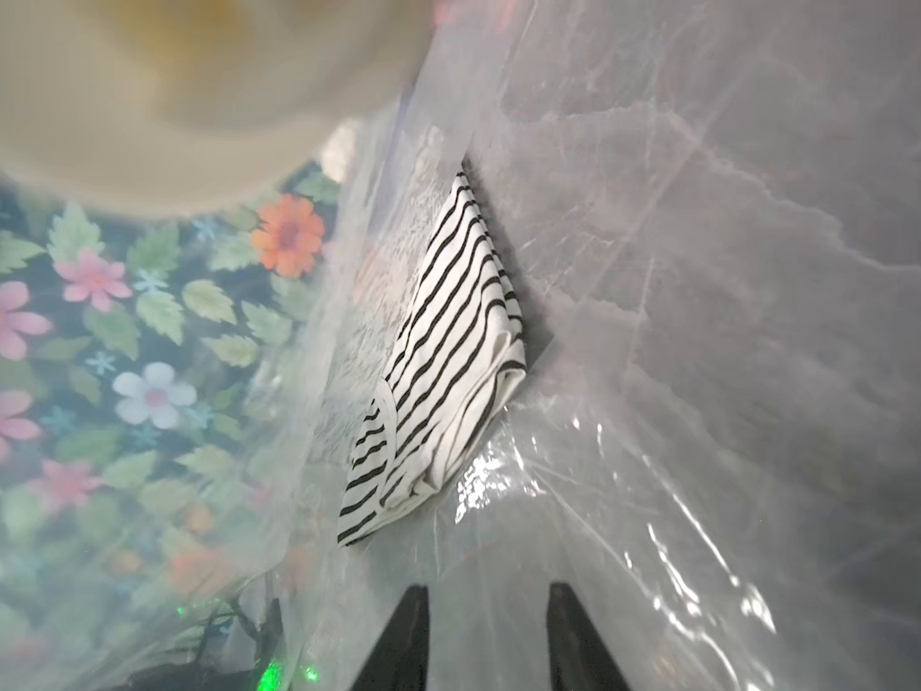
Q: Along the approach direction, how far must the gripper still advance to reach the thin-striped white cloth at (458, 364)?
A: 15.3 cm
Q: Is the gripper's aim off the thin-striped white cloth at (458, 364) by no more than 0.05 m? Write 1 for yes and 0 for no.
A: 1
